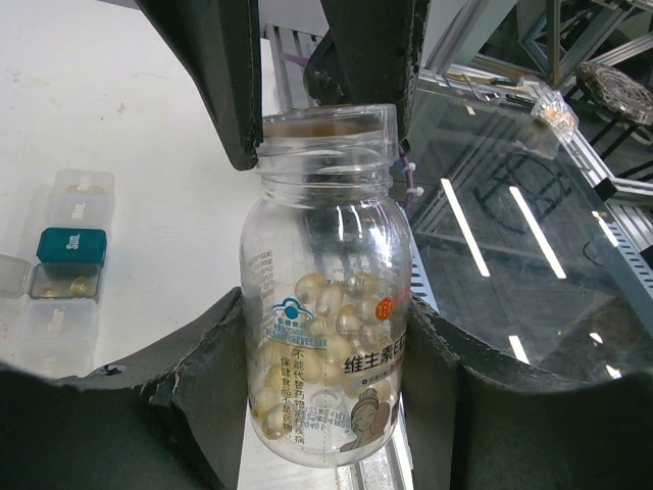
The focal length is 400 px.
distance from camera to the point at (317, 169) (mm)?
92 mm
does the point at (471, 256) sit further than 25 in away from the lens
nope
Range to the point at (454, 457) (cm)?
7.6 cm
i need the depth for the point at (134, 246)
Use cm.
31.5 cm
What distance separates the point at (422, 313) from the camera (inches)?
4.5 in
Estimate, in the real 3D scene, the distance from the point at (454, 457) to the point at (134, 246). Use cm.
30.0 cm
